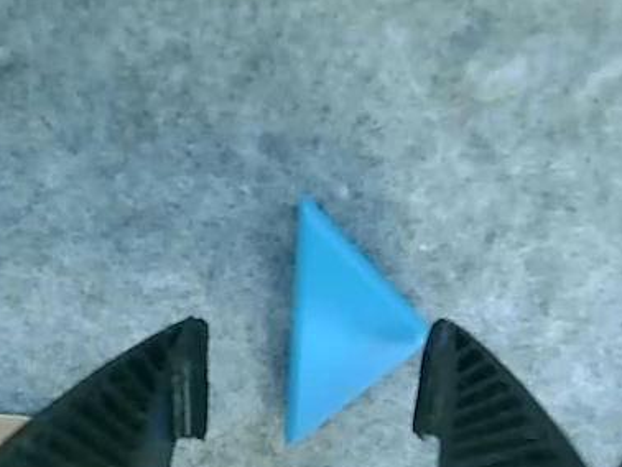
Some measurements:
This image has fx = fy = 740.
(1) what depth is the spot at pixel column 153, row 295 at
(Unit: inches)
Solution: 5.5 inches.
(2) distance the spot at pixel column 190, row 331 and the spot at pixel column 298, row 411
(Unit: inches)
Solution: 1.3 inches.
(3) What depth would a depth sensor at the camera report for the spot at pixel column 451, row 91 (inches)?
Solution: 5.0 inches.
